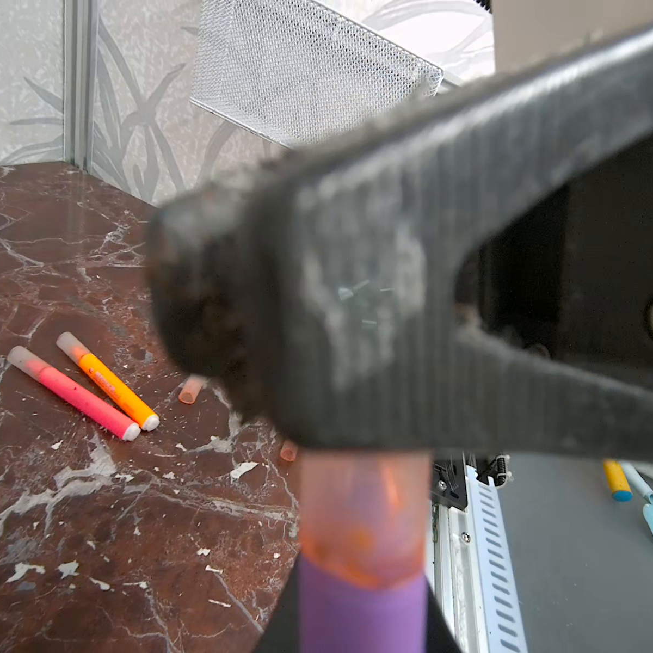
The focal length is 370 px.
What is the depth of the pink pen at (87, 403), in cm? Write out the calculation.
Actual size ≈ 13.7 cm
Edges: (10, 351), (136, 436)
Apparent size = sqrt((136 - 10)^2 + (436 - 351)^2) = 152 px
Depth = focal length * actual size / apparent size = 370 * 13.7 / 152 = 33.3 cm
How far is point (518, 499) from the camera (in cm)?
45.0
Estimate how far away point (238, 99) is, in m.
0.623
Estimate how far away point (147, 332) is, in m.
0.426
